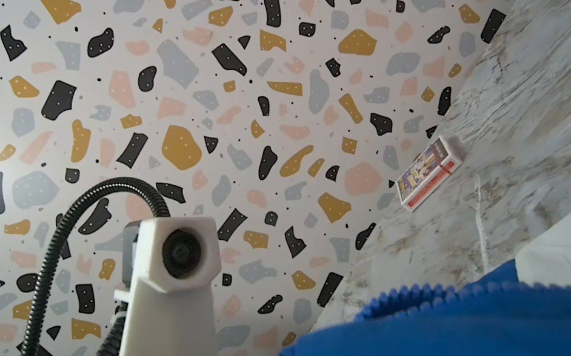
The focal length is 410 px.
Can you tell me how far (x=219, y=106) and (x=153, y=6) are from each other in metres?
0.171

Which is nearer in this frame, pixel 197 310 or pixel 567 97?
pixel 197 310

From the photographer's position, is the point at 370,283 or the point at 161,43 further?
the point at 161,43

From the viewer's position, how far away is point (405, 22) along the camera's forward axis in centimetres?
65.7

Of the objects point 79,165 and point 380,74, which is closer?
point 79,165

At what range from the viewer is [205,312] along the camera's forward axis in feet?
0.645

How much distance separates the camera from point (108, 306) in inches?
24.71

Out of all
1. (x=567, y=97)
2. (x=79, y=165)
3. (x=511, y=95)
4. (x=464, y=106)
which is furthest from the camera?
(x=79, y=165)

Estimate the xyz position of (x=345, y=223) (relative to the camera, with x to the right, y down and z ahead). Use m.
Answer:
(0.099, 0.068, 0.670)

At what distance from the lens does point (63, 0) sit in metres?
0.593

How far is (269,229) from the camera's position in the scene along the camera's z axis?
2.147 ft

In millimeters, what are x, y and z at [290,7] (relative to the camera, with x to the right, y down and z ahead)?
(9, -253, 634)

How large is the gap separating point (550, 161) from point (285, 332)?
0.458 meters

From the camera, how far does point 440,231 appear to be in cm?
45.6

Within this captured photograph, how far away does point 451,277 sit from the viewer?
1.313 ft

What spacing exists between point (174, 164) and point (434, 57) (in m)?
0.454

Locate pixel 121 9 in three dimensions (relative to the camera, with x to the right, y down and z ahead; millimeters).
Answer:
(-244, -236, 604)

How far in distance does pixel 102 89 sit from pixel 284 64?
277 mm

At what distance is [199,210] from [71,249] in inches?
7.58

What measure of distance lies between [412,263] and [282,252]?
0.244 m

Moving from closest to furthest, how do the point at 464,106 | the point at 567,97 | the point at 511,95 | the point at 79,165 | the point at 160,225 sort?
1. the point at 160,225
2. the point at 567,97
3. the point at 511,95
4. the point at 464,106
5. the point at 79,165

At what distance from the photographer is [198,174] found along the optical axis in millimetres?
634

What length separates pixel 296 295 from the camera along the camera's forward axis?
66.7cm
